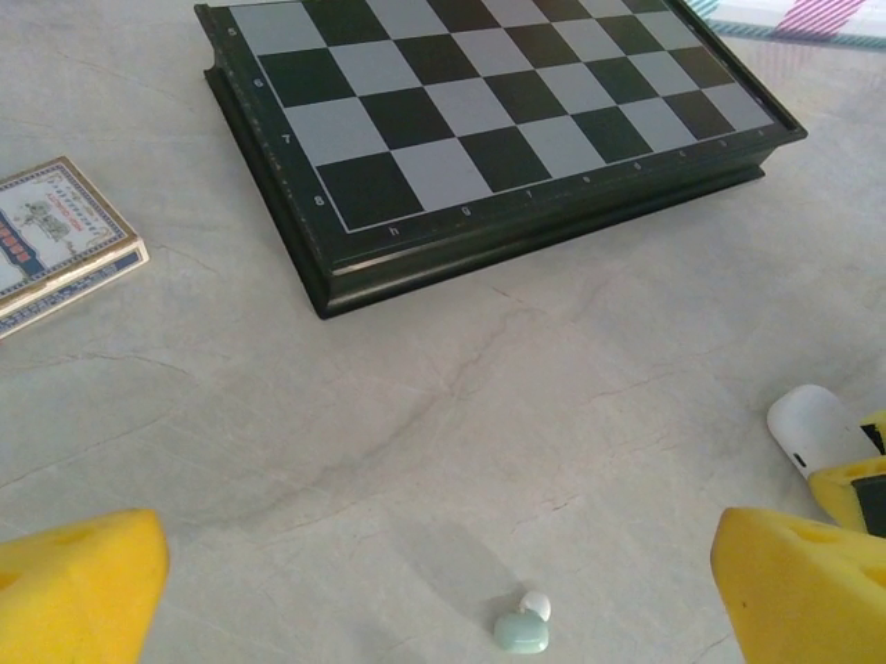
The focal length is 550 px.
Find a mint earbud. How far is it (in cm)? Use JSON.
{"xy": [521, 634], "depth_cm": 21.1}
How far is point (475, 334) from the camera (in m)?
0.28
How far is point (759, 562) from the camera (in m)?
0.09
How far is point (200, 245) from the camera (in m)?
0.27
